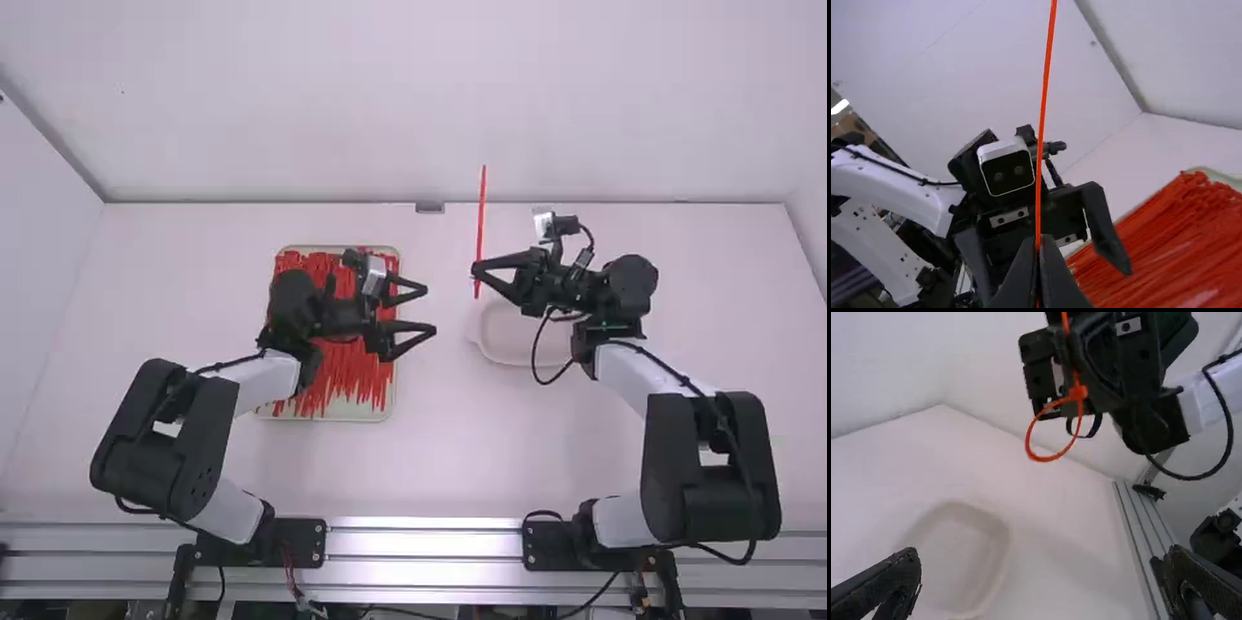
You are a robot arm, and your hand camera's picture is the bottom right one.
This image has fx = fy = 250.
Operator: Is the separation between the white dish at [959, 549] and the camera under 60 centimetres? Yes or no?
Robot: yes
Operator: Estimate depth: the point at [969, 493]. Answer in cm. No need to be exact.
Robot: The camera is 52 centimetres from the point at [969, 493].
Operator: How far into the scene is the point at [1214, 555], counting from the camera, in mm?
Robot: Close to 343 millimetres.
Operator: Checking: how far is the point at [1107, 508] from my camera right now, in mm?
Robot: Looks like 711 millimetres.
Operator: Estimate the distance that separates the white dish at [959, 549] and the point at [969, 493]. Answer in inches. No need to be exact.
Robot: It's about 6 inches.
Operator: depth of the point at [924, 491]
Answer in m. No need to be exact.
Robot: That's 0.47 metres.
